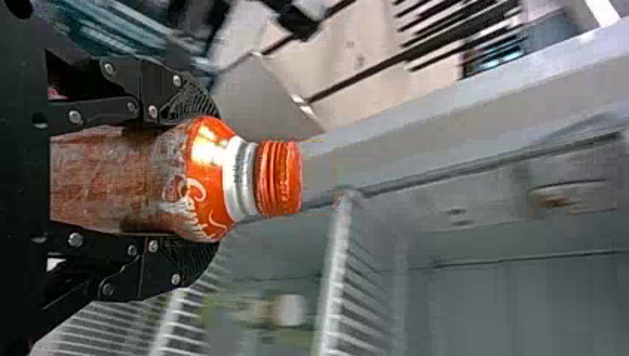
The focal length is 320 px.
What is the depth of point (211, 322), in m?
0.497
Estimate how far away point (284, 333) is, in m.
0.549
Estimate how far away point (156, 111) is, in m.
0.126
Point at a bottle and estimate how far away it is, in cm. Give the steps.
Pixel: (181, 180)
Endpoints: (176, 126), (176, 233)
Size in the image = 233 − 126 = 107 px
Actual size ≈ 4.4 cm
Depth = focal length × actual size / size in the image = 320 × 4.4 / 107 = 13.2 cm
